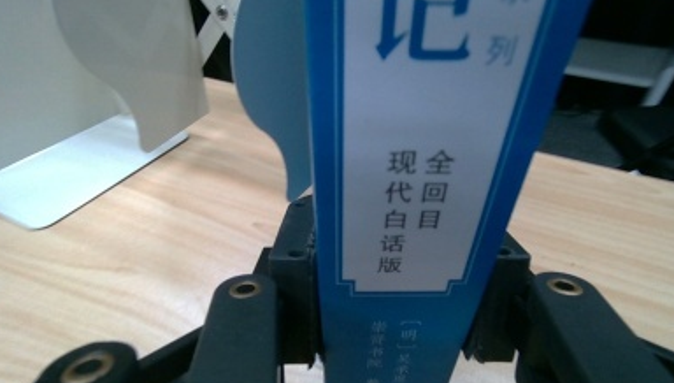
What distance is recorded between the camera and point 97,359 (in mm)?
57

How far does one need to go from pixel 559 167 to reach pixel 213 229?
0.909 ft

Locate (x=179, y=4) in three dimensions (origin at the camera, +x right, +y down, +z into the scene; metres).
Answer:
(-0.107, -0.128, 0.264)

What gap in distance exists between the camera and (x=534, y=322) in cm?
6.7

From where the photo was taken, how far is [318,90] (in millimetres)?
48

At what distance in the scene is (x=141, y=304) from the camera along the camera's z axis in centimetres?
20.1

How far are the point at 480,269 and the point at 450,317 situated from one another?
0.044 feet

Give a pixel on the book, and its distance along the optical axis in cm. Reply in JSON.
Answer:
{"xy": [434, 162], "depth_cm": 5.3}

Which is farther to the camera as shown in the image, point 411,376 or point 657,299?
point 657,299

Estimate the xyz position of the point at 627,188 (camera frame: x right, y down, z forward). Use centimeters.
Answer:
(23.0, -0.2, 29.3)

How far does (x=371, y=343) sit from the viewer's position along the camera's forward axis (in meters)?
0.078

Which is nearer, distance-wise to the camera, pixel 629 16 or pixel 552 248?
pixel 552 248

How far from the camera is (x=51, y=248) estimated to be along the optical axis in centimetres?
23.0

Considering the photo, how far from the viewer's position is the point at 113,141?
321 millimetres

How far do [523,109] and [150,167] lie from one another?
300 mm

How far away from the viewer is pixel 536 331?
0.066m

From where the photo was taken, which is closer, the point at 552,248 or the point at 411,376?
the point at 411,376
